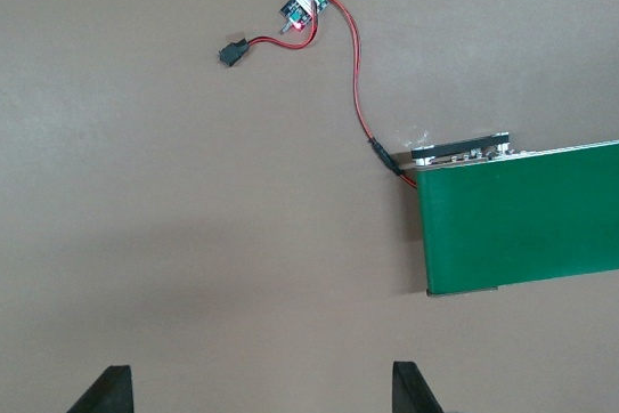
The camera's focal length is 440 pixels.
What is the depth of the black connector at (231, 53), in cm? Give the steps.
Physical span ≈ 3.9 cm
Endpoints: (223, 62), (245, 39)
Span in pixels = √((245 − 223)² + (62 − 39)²) = 32 px
Depth = focal length × physical span ÷ span in pixels = 440 × 3.9 ÷ 32 = 53.6 cm
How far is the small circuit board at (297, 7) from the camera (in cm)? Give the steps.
Physical span ≈ 3.5 cm
Endpoints: (290, 0), (311, 21)
Span in pixels = √((311 − 290)² + (21 − 0)²) = 30 px
Depth = focal length × physical span ÷ span in pixels = 440 × 3.5 ÷ 30 = 51.3 cm
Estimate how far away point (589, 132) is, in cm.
55.2
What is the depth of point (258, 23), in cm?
54.3
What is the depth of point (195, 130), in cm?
56.7
